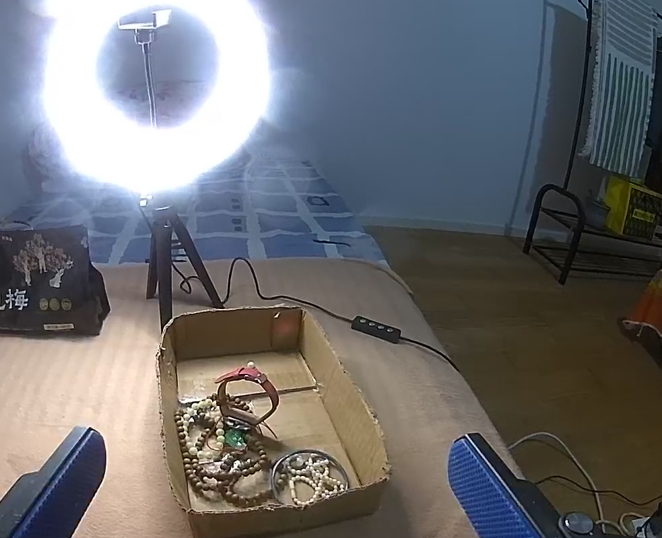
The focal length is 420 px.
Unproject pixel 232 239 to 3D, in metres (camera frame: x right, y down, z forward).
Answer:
(-0.210, -0.065, 0.868)

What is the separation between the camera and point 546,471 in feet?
2.481

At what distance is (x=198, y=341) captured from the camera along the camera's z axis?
0.466 meters

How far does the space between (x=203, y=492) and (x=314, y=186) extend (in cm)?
112.5

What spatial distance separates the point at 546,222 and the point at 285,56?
1631 mm

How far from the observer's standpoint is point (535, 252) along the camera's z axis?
78.59 inches

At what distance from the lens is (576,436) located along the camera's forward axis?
2.818 feet

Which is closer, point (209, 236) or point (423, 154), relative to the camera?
point (209, 236)

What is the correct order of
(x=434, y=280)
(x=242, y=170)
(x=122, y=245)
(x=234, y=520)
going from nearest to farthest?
(x=234, y=520) < (x=122, y=245) < (x=242, y=170) < (x=434, y=280)

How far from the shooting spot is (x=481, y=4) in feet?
5.221

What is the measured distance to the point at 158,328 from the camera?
1.745ft

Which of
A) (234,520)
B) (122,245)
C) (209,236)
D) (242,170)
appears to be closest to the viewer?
(234,520)

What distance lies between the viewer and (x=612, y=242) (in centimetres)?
213.2

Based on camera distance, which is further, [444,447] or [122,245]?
[122,245]

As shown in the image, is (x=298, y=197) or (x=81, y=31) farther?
(x=298, y=197)

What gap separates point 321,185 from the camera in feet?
4.456

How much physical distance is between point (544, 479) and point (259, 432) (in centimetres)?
70.7

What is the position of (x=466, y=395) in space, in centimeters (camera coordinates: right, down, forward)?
(17.6, 15.6, 49.2)

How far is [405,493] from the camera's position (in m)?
0.342

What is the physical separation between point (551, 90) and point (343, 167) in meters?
1.247

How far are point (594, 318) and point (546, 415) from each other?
0.741 m

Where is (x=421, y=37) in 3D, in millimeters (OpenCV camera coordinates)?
(439, -1047, 1639)

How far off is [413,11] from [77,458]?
1970 millimetres
